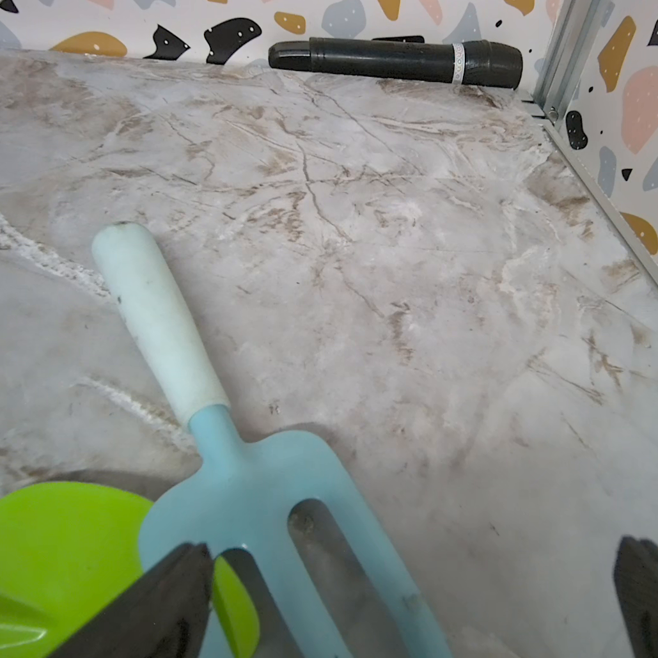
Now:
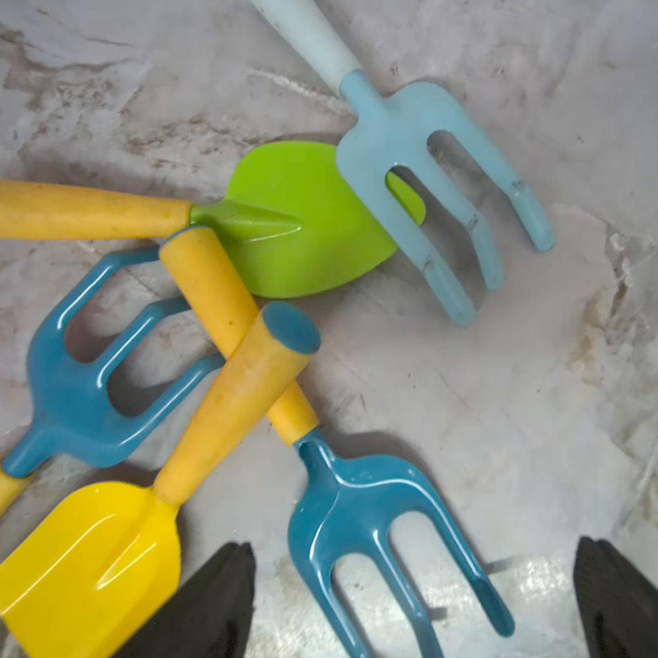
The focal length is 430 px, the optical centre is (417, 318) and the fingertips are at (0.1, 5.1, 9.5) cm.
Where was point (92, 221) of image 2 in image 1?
out of view
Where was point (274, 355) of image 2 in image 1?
out of view
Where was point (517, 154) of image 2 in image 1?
[414, 542]
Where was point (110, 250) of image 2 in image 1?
out of view
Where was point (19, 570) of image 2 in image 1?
out of view
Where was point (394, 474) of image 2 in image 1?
out of view
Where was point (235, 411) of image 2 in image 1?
out of view
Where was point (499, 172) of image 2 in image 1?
[384, 576]
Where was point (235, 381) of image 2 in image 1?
out of view
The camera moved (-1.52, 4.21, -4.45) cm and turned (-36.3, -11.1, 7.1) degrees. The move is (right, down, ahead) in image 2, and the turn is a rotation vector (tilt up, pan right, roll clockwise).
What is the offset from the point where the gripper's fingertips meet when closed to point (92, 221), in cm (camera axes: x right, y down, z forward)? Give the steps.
In image 1: out of view, so can't triangulate
Depth ≈ 19.8 cm
Right of the camera ≈ -15.0 cm
Down from the camera ≈ -4.1 cm
Offset = (right, down, depth) − fingertips = (-15.0, -4.1, 19.8) − (0.1, 5.1, 9.5) = (-15.1, -9.2, 10.3) cm
Between the fingers? no
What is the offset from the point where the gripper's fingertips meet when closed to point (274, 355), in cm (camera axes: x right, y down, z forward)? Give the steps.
In image 1: out of view, so can't triangulate
Depth ≈ 15.8 cm
Right of the camera = (x − centre x) × depth / focal length = (274 − 417) × 15.8 / 430 = -5.3 cm
Down from the camera = (y − centre y) × depth / focal length = (355 − 318) × 15.8 / 430 = 1.4 cm
Offset = (right, down, depth) − fingertips = (-5.3, 1.4, 15.8) − (0.1, 5.1, 9.5) = (-5.4, -3.7, 6.3) cm
Between the fingers? no
